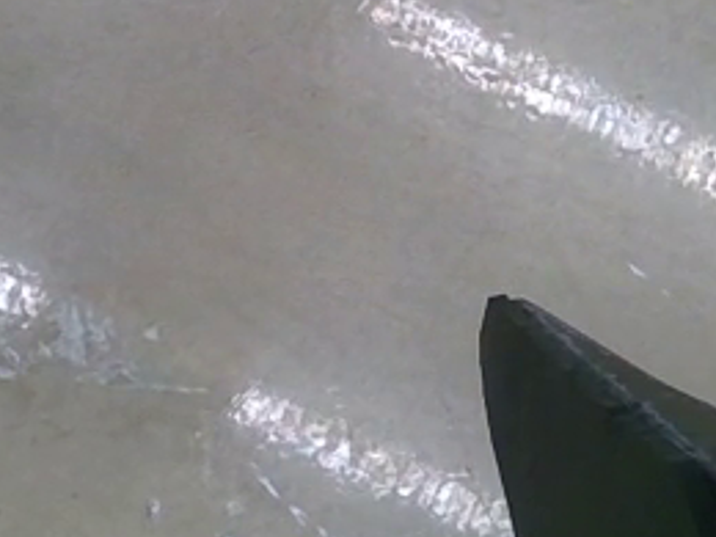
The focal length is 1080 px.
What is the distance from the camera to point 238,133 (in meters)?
0.26

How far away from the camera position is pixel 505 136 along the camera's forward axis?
0.27 meters

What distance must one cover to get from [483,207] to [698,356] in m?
0.07

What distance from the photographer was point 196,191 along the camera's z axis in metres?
0.26

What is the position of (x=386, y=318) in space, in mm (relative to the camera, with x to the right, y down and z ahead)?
(7, 12, 272)

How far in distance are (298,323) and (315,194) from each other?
0.03 m

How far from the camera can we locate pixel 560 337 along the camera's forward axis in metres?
0.13

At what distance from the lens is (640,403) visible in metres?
0.11

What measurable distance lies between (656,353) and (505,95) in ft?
0.25

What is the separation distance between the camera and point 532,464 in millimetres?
132

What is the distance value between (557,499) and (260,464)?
0.16 meters

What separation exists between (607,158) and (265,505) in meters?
0.12

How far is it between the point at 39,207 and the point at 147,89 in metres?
0.04

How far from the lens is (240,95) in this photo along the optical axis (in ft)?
0.85

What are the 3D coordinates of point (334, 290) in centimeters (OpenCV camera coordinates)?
(-0.6, 0.5, 26.9)

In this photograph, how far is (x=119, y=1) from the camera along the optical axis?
0.25m

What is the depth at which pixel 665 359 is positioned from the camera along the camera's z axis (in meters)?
0.28

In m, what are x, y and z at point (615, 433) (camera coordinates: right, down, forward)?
(0.024, 0.015, 0.105)
